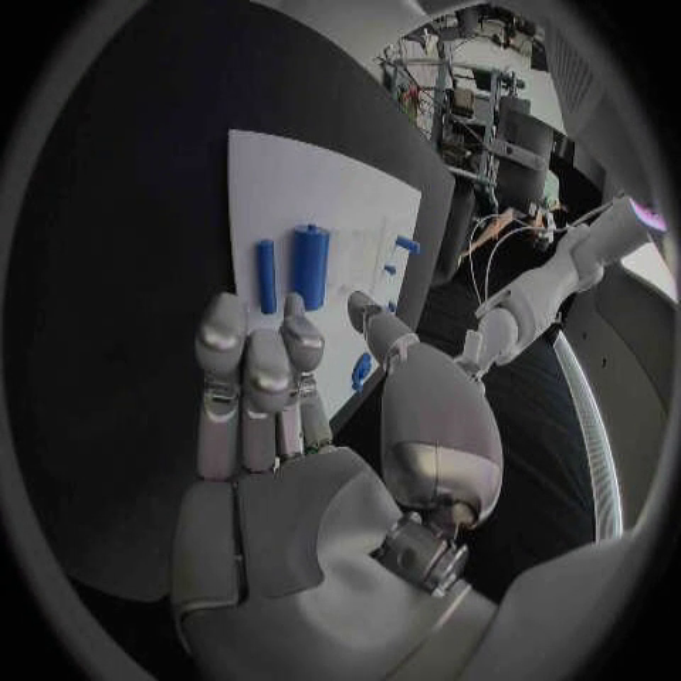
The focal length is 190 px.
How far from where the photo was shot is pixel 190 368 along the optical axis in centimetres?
13.9

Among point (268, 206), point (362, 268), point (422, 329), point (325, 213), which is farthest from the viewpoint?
point (422, 329)

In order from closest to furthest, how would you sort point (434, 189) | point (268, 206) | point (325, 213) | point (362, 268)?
point (268, 206) < point (325, 213) < point (362, 268) < point (434, 189)

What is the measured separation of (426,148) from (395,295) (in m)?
0.273

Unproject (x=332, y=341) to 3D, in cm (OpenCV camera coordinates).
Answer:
(-0.5, 0.1, 29.0)

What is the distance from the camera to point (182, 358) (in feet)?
0.425

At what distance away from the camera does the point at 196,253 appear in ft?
0.364

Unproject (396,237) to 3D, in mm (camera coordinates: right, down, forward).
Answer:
(112, -152, 322)

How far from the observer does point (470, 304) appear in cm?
213.5

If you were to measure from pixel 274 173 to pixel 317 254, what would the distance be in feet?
0.213

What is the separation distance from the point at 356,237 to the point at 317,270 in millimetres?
106

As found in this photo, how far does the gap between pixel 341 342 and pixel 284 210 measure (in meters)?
0.198

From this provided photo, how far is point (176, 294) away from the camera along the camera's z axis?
0.360 feet

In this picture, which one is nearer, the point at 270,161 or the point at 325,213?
the point at 270,161

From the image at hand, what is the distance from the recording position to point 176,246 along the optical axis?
0.320ft

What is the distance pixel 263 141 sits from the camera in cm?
10.5

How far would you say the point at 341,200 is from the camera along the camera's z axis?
0.623ft

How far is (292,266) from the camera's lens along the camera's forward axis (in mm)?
179

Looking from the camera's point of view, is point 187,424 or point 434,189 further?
point 434,189

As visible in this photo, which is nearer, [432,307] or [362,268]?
[362,268]

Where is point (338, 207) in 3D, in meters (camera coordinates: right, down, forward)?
(0.003, -0.117, 0.192)

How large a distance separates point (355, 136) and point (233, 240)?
0.161m
